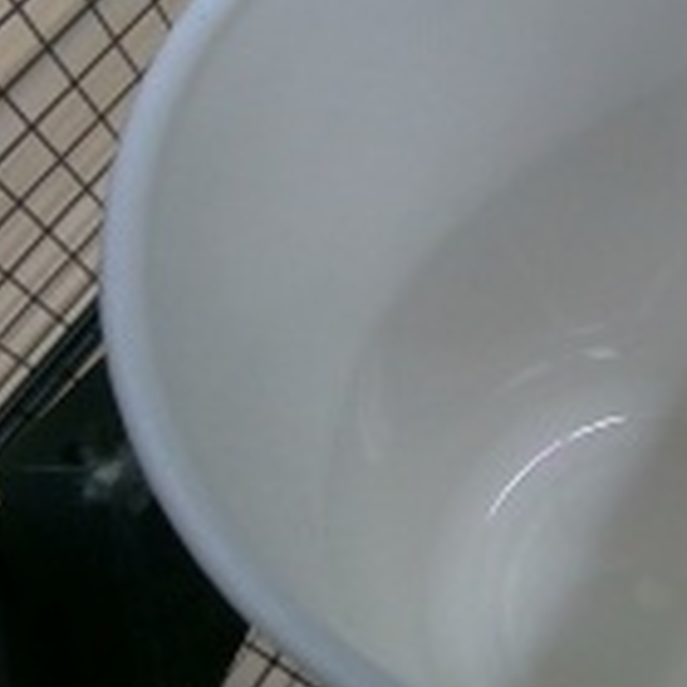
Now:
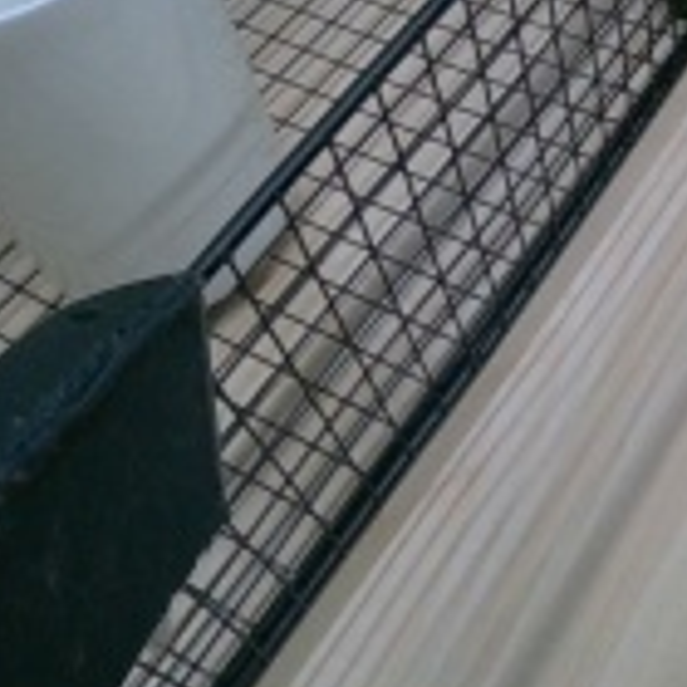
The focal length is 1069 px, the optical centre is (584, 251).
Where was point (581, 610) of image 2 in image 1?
out of view
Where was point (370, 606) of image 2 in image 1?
out of view
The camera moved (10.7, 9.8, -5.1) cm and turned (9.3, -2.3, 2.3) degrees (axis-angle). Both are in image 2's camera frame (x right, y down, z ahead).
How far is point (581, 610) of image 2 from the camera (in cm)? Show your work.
Match in image 1: out of view, so can't triangulate
Depth by eye ≈ 22.8 cm
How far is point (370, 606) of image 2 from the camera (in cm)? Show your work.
Match in image 1: out of view, so can't triangulate
Depth by eye ≈ 23.2 cm
